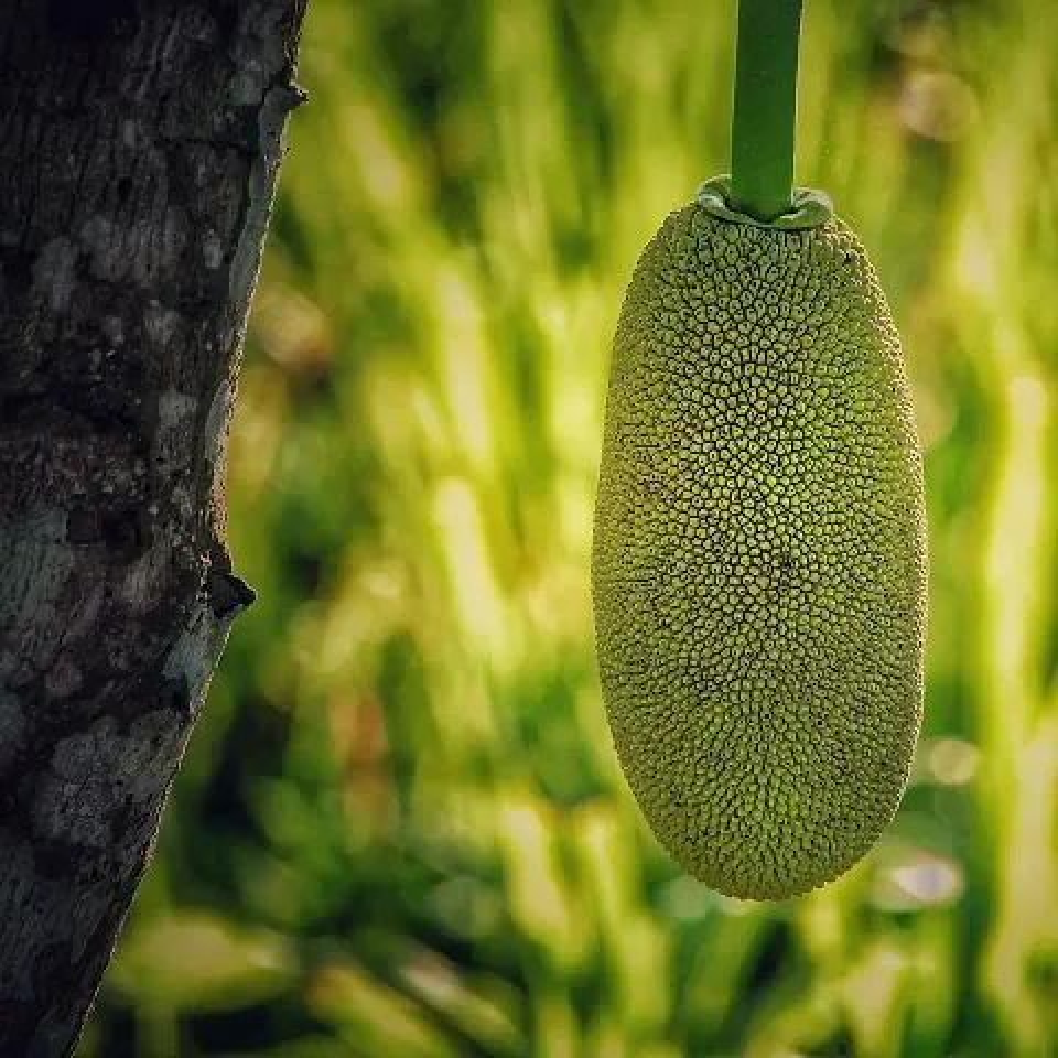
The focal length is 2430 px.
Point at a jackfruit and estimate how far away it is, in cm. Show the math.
Location: (763, 552)
Endpoints: (710, 181), (770, 895)
Size in the image = √((770 - 710)² + (895 - 181)²) = 717 px
Real size ≈ 12.4 cm
Depth = focal length · real size / size in the image = 2430 · 12.4 / 717 = 42.0 cm
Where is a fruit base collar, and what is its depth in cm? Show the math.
Location: (787, 221)
Endpoints: (695, 197), (832, 214)
Size in the image = √((832 - 695)² + (214 - 197)²) = 138 px
Real size ≈ 2.4 cm
Depth = focal length · real size / size in the image = 2430 · 2.4 / 138 = 42.3 cm
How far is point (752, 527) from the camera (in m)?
0.416
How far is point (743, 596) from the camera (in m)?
0.416
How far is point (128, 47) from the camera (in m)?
0.364
